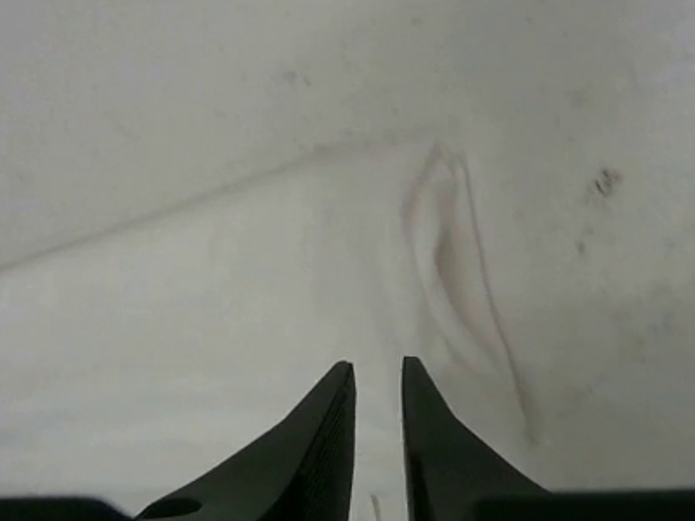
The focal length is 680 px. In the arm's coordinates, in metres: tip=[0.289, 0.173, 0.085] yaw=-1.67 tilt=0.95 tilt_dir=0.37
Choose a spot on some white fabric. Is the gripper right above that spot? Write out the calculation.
White fabric: at (110, 366)
Going straight down, the gripper lands at: (503, 337)
Error right in the image ≈ -0.189 m
Error up in the image ≈ -0.023 m
Image right, in the arm's axes = (cos(yaw), sin(yaw)) = (cos(-1.67), sin(-1.67)) = (-0.099, -0.995)
Image up, in the arm's axes = (-sin(yaw), cos(yaw)) = (0.995, -0.099)
Move = error right × image right + error up × image up = -0.189 × (-0.099, -0.995) + (-0.023) × (0.995, -0.099) = (-0.004, 0.190) m
Target = tip + move = (0.289, 0.173) + (-0.004, 0.190) = (0.285, 0.363) m
Length of the move = √((-0.004)² + 0.190²) = 0.190 m
Lined up (within 0.02 m)? 0.190 ≥ 0.02, so no
